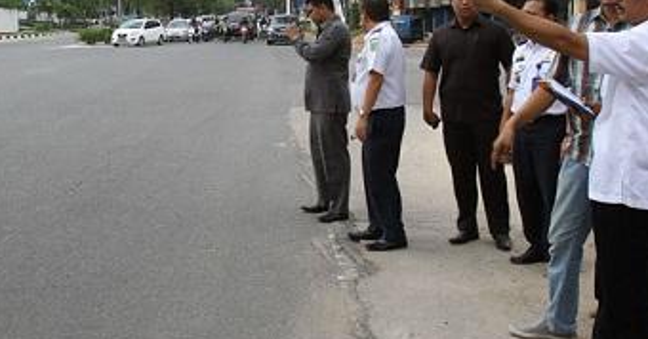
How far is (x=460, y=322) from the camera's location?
5.38m

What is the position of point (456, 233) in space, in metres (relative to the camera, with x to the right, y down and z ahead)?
(0.93, 0.45, 7.47)

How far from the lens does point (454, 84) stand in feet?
22.9

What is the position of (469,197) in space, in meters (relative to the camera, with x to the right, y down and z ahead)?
(0.98, 0.18, 7.18)

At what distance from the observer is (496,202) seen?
7049 mm

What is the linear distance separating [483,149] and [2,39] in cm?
6280

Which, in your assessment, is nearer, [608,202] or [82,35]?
[608,202]

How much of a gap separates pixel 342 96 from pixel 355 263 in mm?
1516

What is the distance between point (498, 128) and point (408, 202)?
1761 mm

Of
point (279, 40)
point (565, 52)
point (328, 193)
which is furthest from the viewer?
point (279, 40)

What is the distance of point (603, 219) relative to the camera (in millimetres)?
3974

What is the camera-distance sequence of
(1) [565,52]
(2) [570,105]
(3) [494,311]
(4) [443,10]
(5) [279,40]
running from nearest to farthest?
(1) [565,52] < (2) [570,105] < (3) [494,311] < (5) [279,40] < (4) [443,10]

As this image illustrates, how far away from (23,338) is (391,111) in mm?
2964

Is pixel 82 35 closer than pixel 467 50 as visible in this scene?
No

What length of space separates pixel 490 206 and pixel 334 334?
2.28m

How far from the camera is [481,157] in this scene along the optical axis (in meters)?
7.08

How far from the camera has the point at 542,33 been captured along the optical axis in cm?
333

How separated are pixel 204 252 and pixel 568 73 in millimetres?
2683

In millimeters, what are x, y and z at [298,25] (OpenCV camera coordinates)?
(-198, -1105, 7953)

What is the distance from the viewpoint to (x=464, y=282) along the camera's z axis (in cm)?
615

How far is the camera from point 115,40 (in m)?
46.0

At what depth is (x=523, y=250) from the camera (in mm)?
6957
